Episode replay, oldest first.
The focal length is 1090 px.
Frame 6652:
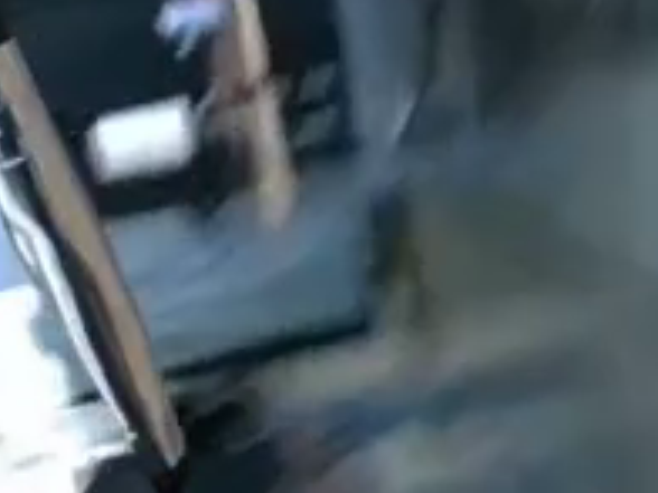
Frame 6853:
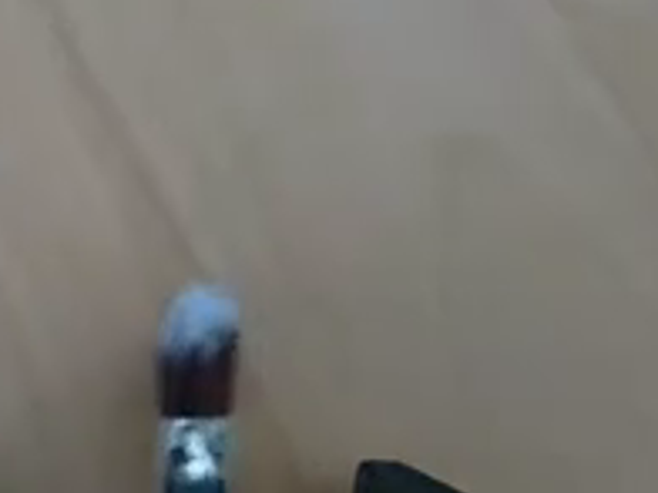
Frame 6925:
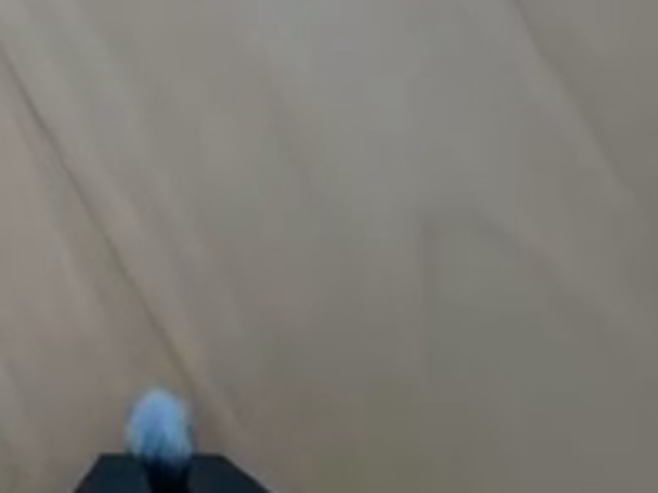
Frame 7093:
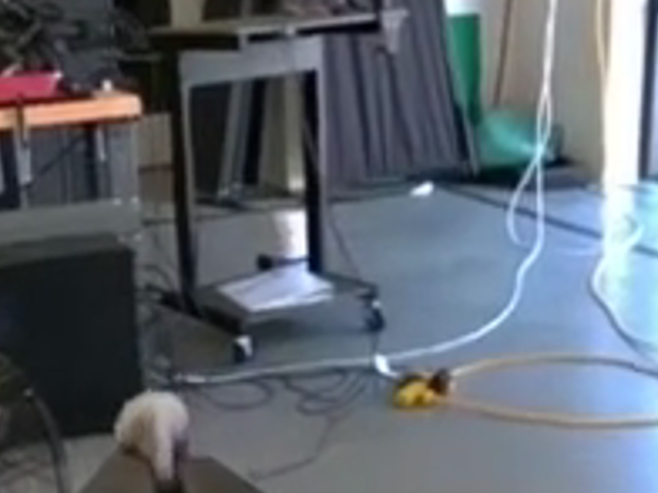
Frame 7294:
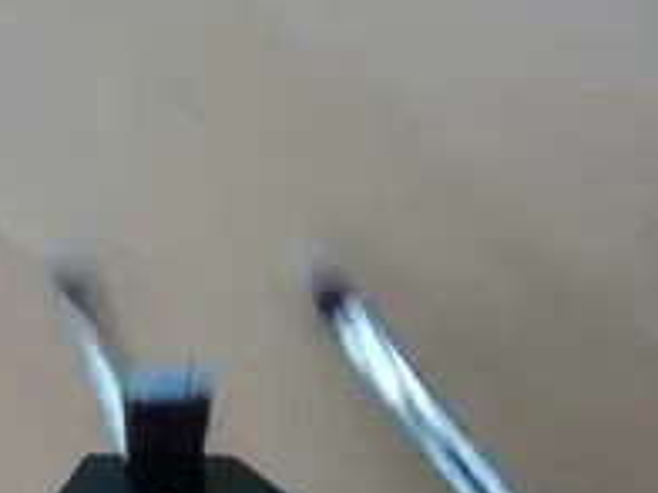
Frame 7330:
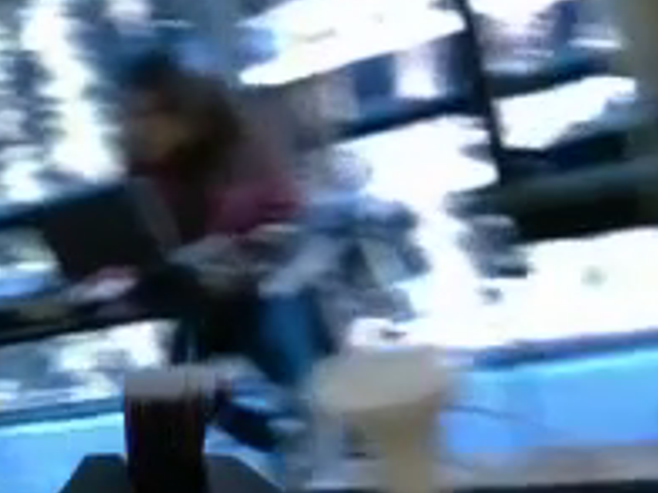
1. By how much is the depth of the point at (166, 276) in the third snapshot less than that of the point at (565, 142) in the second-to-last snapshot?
0.04 m
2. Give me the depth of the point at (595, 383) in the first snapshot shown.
3.34 m
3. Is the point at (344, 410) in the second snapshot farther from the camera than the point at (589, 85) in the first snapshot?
no
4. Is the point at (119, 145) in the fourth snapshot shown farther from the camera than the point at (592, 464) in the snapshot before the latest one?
yes
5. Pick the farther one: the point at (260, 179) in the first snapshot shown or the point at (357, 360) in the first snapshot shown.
the point at (357, 360) in the first snapshot shown
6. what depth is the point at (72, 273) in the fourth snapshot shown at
2.59 m
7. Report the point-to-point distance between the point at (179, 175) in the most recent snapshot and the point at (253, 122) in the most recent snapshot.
0.23 m
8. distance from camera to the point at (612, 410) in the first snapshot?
3.25 m
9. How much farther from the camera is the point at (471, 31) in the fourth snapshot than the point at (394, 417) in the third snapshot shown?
5.44 m
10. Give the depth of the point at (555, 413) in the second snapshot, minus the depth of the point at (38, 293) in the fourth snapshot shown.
-2.45 m
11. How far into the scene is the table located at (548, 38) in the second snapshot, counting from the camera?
0.12 m
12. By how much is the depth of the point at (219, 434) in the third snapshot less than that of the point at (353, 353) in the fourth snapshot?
3.19 m
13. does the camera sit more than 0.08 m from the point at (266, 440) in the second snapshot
yes
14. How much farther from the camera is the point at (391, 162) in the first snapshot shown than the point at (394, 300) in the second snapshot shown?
2.88 m
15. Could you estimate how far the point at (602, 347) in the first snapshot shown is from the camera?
3.23 m
